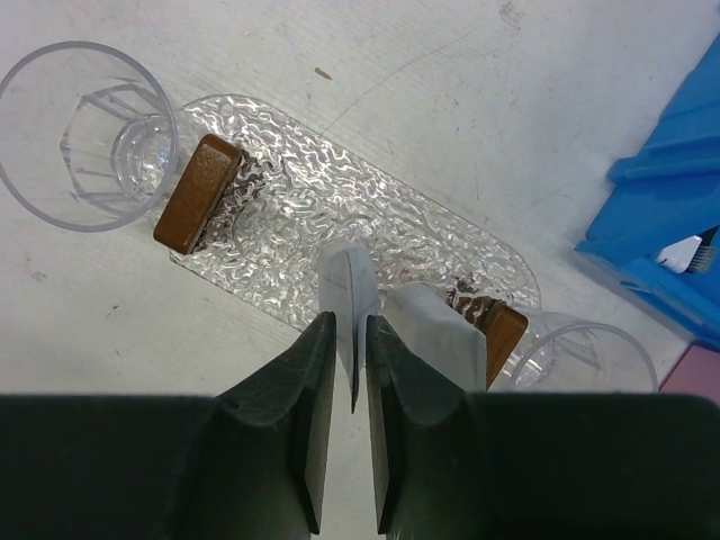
am i right that the spot at (538,144) is further from camera than the spot at (99,218)
(Y/N) Y
Looking at this photo, what's the depth of the spot at (566,127) (cm)? Answer in a sentence. The depth is 30.1 centimetres.
The spot at (176,304) — depth (cm)? Answer in a sentence. I'd say 30.1 centimetres.
Looking at this photo, what's the depth of the spot at (20,46) (cm)? Tell me briefly. Around 27.3 centimetres.
Let me check the distance from the spot at (620,92) to the spot at (704,314). Use cm. Tell me briefly. 15.5 centimetres or so.
